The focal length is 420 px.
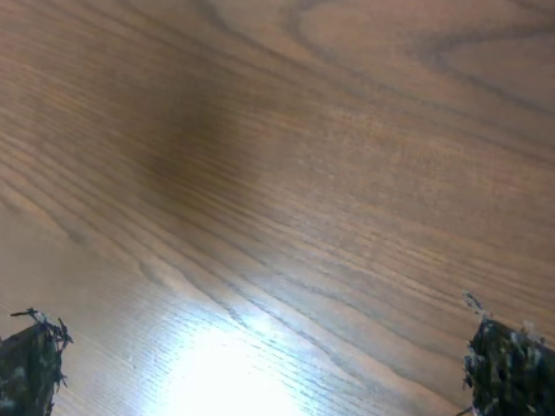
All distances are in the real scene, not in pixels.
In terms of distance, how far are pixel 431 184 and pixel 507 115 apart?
0.07 metres

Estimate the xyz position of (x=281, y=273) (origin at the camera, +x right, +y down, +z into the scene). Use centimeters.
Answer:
(0.3, 5.2, 32.8)

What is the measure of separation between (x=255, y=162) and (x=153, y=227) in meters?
0.11

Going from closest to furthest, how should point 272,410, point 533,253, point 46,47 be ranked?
point 533,253 < point 272,410 < point 46,47

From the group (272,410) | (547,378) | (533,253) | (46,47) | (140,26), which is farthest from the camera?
(46,47)

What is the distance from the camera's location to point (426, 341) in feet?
0.99

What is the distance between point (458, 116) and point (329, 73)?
0.10 m

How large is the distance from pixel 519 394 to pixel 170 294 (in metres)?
0.31

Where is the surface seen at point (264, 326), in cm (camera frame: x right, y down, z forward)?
(-1.1, 9.5, 33.1)

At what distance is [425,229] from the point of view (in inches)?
11.89

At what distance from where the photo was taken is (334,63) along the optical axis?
31.9cm

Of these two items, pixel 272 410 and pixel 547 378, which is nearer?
pixel 547 378

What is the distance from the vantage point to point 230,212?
0.34 meters

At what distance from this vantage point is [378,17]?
0.31 m

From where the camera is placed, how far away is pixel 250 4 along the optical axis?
0.34 metres

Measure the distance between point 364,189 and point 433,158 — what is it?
0.05 meters

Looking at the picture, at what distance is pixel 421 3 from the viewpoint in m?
0.30

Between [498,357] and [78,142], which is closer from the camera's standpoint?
[498,357]

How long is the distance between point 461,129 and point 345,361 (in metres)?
0.19

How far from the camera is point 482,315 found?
292mm

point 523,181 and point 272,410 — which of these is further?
point 272,410

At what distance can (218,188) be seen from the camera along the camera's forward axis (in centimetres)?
34.2

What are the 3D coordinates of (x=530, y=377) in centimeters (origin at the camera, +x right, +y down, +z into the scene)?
(4.6, 3.1, 7.7)
